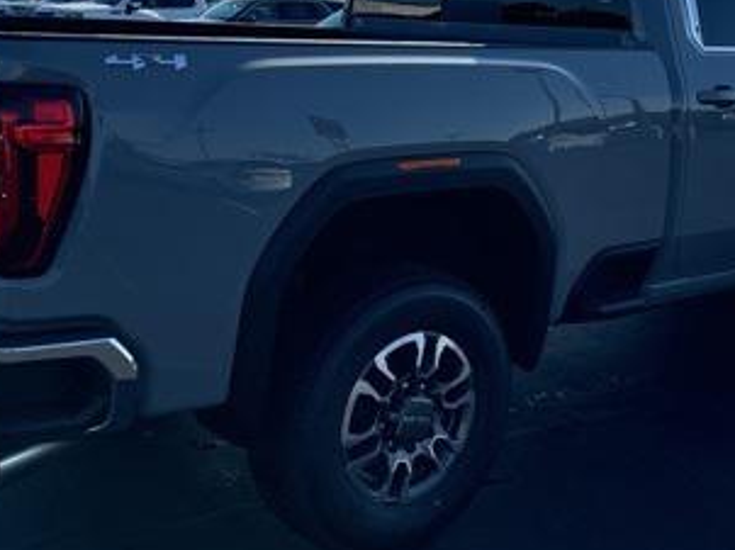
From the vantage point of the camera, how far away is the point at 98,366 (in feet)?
9.02

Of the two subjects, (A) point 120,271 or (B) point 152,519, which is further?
(B) point 152,519

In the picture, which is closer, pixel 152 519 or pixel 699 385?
pixel 152 519

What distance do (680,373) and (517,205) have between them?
2.13 metres

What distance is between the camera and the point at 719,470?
13.8ft

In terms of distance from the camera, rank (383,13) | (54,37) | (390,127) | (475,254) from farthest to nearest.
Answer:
1. (383,13)
2. (475,254)
3. (390,127)
4. (54,37)

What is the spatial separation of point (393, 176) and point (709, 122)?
148 centimetres

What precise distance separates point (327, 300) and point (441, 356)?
0.43 meters

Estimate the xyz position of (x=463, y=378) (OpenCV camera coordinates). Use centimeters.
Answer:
(30, 31, 354)

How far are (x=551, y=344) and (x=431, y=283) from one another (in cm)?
246

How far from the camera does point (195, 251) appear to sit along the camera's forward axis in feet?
9.25

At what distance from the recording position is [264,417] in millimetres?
3243

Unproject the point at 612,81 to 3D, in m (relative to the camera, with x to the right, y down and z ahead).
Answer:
(0.80, -0.63, 3.68)

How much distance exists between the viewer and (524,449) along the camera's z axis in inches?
173

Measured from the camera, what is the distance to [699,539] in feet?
12.1

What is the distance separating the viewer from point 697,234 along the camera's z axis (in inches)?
164

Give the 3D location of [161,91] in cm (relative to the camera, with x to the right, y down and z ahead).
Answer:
(-48, -43, 267)

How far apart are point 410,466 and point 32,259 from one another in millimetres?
1350

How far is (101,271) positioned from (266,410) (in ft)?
2.47

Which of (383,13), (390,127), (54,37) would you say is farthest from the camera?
(383,13)

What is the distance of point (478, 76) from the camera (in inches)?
130

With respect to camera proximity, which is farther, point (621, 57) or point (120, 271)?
point (621, 57)

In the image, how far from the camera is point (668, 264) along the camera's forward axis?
4.12m
